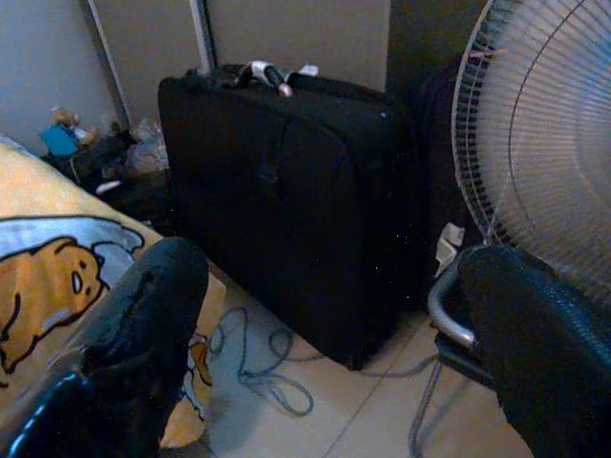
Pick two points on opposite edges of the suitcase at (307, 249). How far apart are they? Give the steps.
Actual size ≈ 53.9 cm
Edge pixels: (283, 98), (325, 354)
Size in the image = √((325 - 283)² + (354 - 98)²) = 259 px
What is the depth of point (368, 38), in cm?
75.8
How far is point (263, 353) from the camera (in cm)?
91.6
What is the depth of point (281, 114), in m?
0.64
